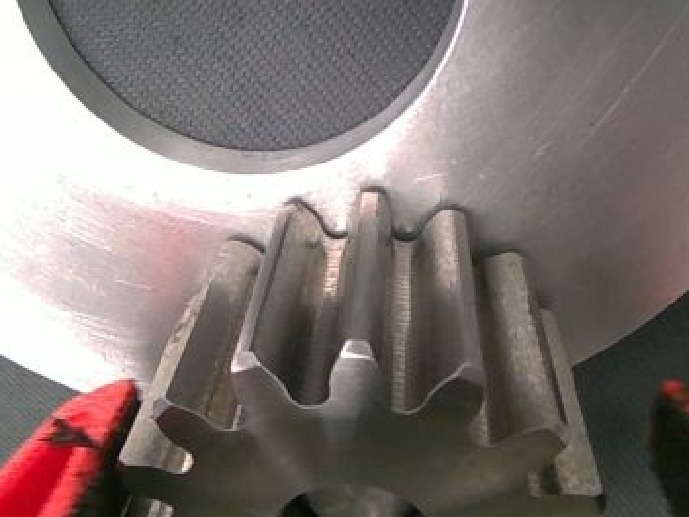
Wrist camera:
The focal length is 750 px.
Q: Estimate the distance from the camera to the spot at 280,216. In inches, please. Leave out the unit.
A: 3.7
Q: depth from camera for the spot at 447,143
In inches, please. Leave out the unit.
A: 3.6
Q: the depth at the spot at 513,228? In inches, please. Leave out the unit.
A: 3.8
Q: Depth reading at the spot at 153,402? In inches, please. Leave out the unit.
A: 3.2
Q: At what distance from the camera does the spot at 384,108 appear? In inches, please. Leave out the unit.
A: 3.8
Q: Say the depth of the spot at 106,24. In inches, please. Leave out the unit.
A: 3.6
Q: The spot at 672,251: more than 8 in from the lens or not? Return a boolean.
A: False
